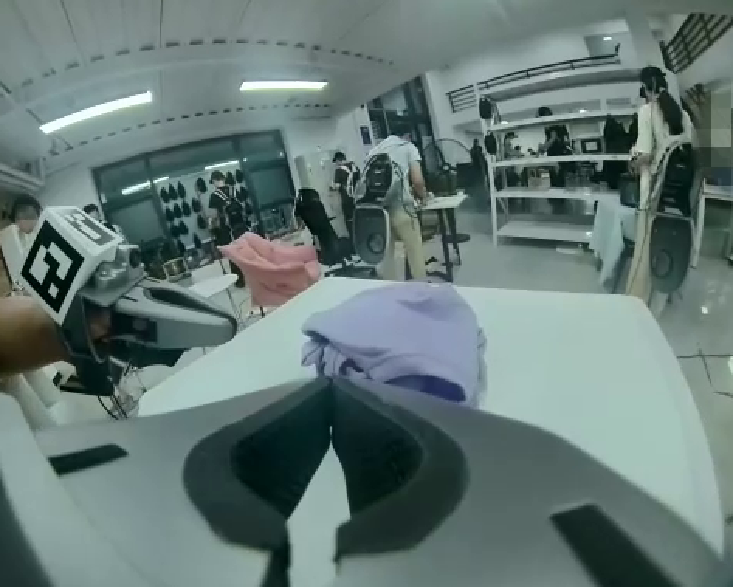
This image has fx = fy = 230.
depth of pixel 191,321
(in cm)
~16.0 cm
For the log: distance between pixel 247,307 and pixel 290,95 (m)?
~3.574 m
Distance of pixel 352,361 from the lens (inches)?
~9.7 in
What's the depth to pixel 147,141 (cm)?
~227.3 cm
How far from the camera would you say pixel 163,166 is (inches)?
~105.7 in
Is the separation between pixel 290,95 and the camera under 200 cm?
no
